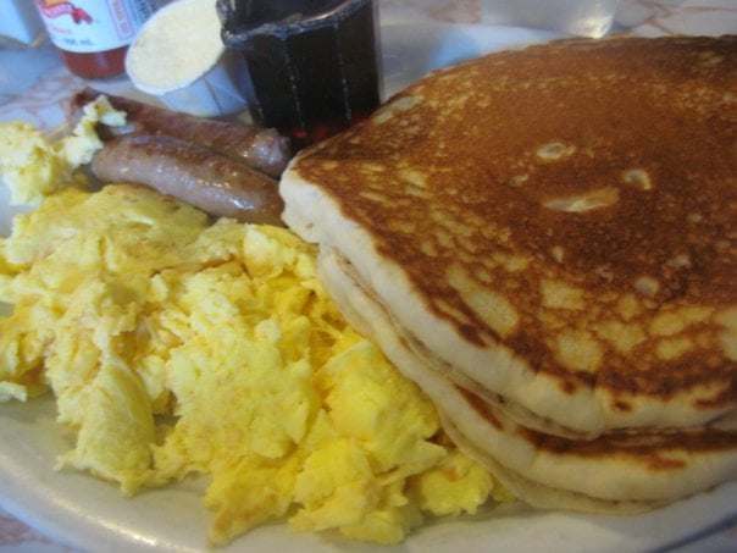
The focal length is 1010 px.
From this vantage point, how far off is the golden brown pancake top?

~31.4 cm

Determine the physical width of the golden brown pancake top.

~12.6 cm

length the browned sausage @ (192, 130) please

~8.4 cm

